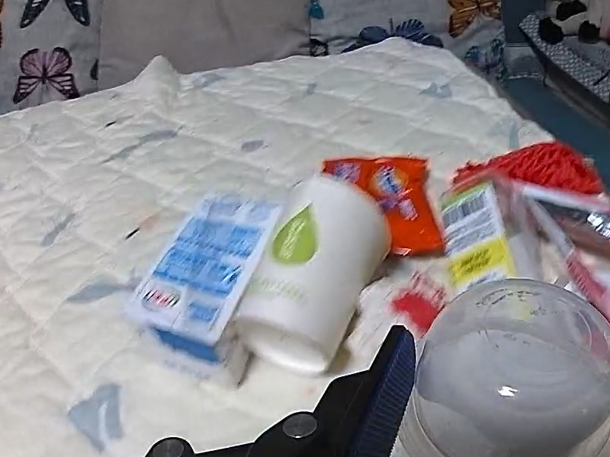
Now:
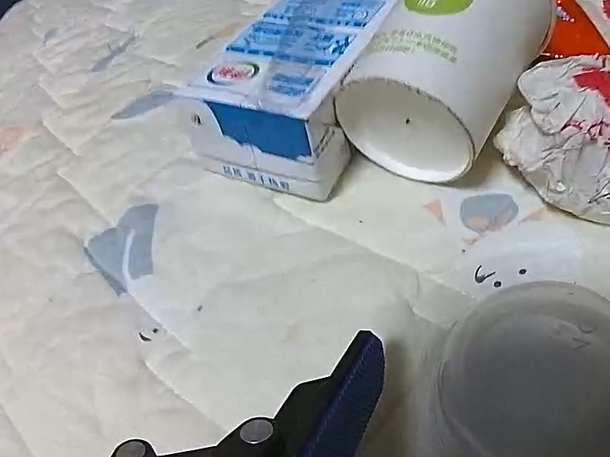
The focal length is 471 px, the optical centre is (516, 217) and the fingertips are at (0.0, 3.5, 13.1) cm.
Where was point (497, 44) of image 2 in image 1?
[338, 277]
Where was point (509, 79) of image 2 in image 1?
[349, 301]
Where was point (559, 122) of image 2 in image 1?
[379, 339]
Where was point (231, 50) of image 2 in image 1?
[157, 274]
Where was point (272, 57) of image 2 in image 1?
[187, 284]
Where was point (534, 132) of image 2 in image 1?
[368, 341]
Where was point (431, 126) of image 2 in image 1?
[297, 343]
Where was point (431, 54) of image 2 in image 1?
[288, 299]
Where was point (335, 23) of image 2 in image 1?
[228, 251]
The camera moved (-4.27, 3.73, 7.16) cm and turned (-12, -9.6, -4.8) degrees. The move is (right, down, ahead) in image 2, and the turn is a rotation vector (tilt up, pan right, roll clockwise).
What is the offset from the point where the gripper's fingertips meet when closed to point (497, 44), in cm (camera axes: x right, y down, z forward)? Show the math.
Same point in image 1: (338, 277)
Lens distortion: too large to triangulate
Depth ≈ 15.3 cm
Right of the camera ≈ -0.6 cm
Down from the camera ≈ -5.9 cm
Offset = (right, down, depth) - fingertips = (-0.6, -5.9, 15.3) - (0.0, 3.5, 13.1) = (-0.6, -9.4, 2.2) cm
Would closing now pinch that exact spot? no
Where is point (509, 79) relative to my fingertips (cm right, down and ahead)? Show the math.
Same point in image 1: (349, 301)
Lens distortion: too large to triangulate
Depth ≈ 16.1 cm
Right of the camera ≈ -0.2 cm
Down from the camera ≈ -4.9 cm
Offset = (right, down, depth) - fingertips = (-0.2, -4.9, 16.1) - (0.0, 3.5, 13.1) = (-0.2, -8.4, 3.0) cm
Would closing now pinch that exact spot? no
